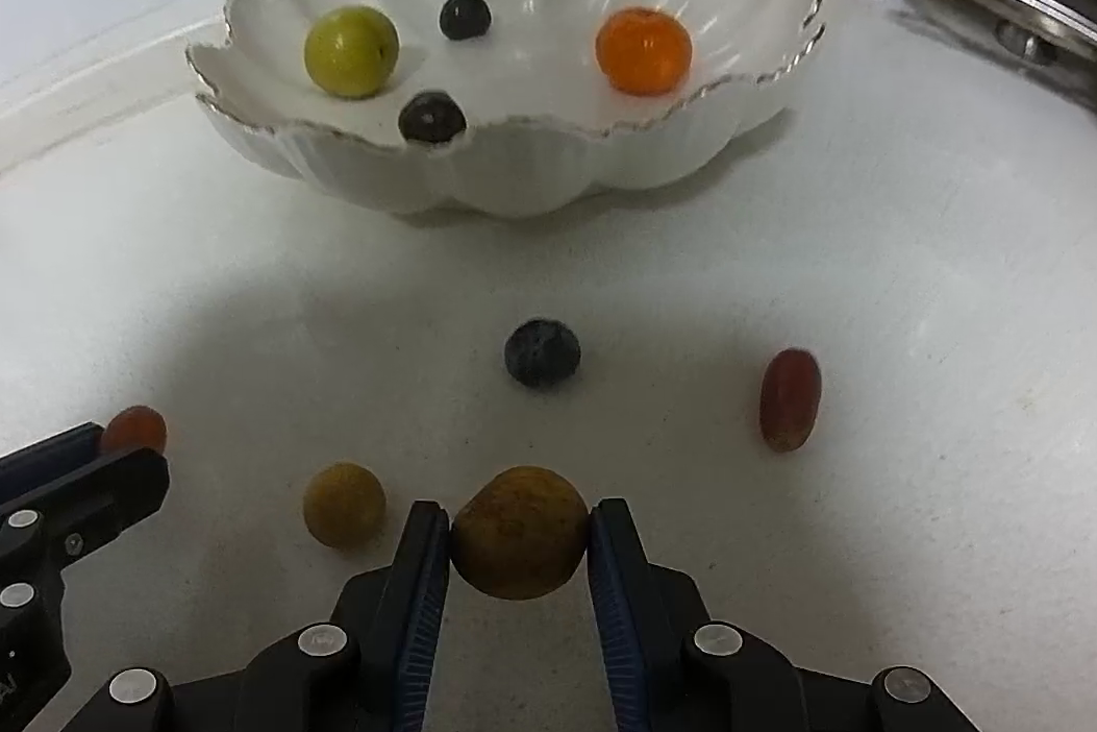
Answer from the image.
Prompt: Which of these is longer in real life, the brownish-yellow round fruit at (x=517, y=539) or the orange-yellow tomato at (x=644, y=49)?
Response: orange-yellow tomato

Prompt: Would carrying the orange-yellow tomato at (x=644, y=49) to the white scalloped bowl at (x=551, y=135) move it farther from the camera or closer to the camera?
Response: closer

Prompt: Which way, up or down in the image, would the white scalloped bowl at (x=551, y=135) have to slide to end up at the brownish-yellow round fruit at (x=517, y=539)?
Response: down

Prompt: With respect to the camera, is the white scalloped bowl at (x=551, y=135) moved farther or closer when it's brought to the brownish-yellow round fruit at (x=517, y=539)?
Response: closer

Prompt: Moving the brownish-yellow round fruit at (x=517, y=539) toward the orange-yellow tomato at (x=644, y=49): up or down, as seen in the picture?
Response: up

